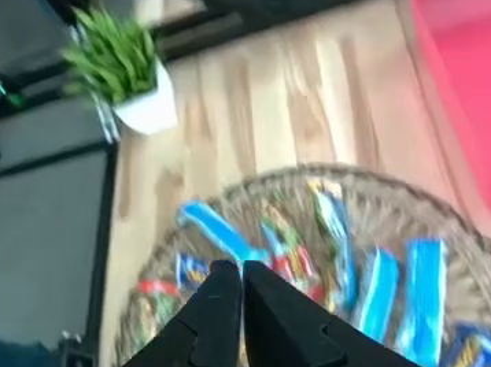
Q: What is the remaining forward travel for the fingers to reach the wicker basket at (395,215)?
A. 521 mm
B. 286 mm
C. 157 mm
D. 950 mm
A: B. 286 mm
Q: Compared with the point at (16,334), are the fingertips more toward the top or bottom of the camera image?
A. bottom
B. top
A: B. top
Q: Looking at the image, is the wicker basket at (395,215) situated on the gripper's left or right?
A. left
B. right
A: B. right
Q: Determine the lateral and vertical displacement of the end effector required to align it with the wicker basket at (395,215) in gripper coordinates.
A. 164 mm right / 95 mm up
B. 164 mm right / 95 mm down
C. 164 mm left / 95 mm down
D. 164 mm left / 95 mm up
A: B. 164 mm right / 95 mm down
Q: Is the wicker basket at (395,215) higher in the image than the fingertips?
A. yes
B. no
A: A. yes
